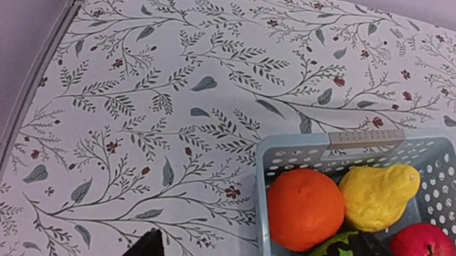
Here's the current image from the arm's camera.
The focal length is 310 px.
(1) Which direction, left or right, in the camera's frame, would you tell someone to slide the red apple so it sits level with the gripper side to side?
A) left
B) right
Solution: A
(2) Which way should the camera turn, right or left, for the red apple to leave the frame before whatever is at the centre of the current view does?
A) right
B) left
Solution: B
